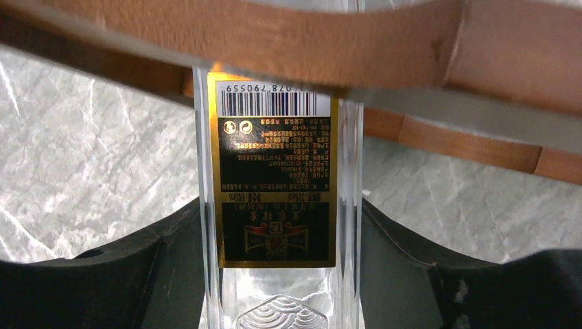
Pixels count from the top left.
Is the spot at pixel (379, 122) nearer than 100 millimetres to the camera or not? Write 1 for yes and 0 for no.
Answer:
0
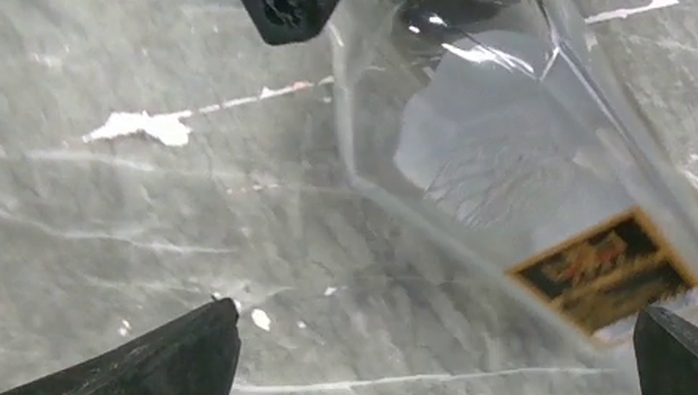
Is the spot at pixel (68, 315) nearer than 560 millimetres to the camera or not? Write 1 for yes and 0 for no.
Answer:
1
